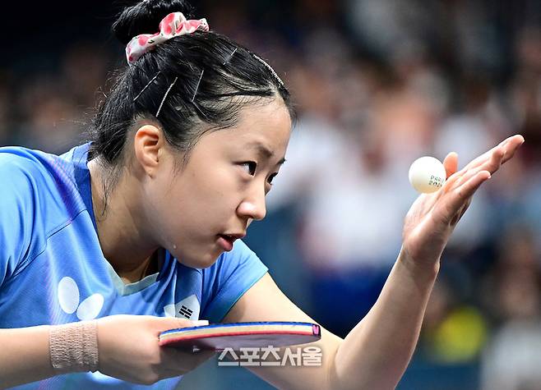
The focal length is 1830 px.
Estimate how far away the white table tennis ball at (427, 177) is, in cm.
414.5
